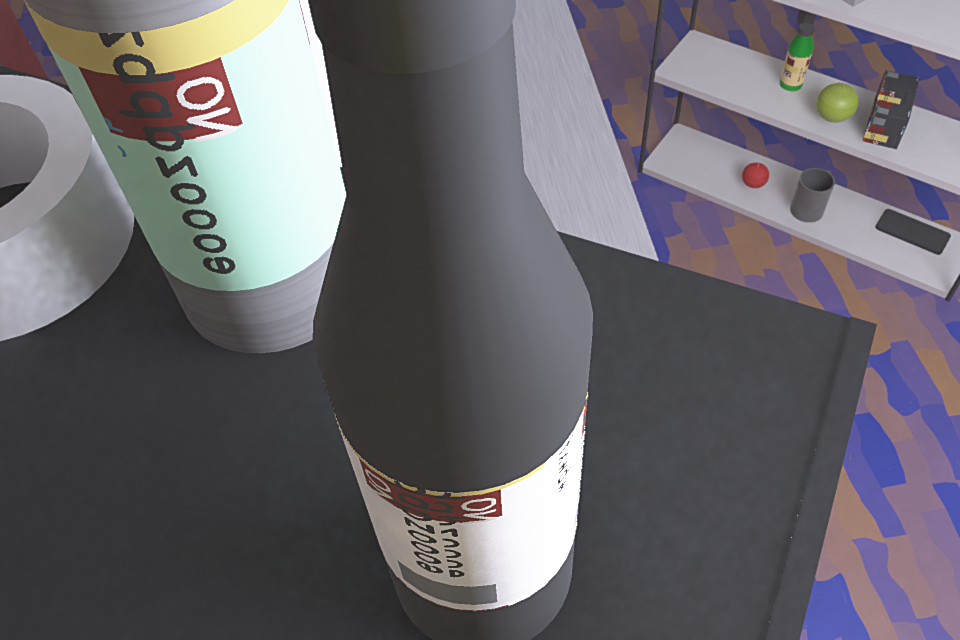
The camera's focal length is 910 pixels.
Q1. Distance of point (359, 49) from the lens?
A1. 124 mm

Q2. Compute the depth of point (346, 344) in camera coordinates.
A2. 175 mm

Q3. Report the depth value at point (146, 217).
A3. 309 mm

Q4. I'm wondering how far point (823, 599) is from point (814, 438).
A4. 1434 mm

